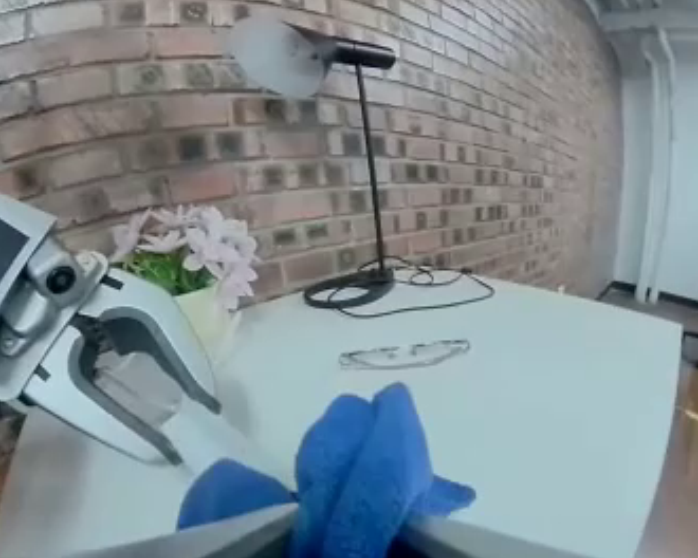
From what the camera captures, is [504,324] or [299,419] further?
[504,324]

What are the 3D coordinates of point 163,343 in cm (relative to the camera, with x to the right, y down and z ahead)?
(-11.6, 3.7, 17.9)

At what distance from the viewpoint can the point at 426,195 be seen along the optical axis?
2.789ft

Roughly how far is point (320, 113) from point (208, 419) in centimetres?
61.9

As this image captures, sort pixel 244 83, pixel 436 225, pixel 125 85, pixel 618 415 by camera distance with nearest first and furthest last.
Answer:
pixel 618 415, pixel 125 85, pixel 244 83, pixel 436 225

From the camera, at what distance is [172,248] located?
0.406 meters

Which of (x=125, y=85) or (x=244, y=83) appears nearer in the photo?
(x=125, y=85)

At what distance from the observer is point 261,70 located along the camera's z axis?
1.571 ft

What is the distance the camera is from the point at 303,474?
0.088 m

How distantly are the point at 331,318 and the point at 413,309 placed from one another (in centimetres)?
13.0

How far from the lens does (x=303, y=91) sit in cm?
50.0

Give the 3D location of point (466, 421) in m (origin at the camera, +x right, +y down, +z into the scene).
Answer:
(0.097, 0.113, 0.232)

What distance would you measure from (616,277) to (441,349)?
11.999 feet

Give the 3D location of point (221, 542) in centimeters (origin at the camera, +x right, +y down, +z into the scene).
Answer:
(-3.3, 6.5, 5.9)

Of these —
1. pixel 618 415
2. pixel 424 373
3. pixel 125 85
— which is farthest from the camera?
pixel 125 85

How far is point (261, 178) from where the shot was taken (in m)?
0.573

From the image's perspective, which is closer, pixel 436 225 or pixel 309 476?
pixel 309 476

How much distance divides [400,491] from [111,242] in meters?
0.533

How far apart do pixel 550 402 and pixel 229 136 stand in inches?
23.41

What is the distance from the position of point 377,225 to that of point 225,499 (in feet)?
1.912

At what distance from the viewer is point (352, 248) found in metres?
0.723

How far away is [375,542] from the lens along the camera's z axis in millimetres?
65

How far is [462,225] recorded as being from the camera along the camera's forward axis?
0.976 metres
